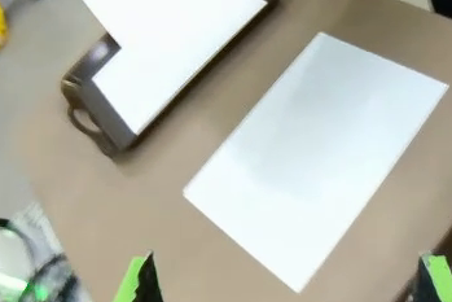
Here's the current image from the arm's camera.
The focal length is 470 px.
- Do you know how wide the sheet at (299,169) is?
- Probably around 29.5cm.
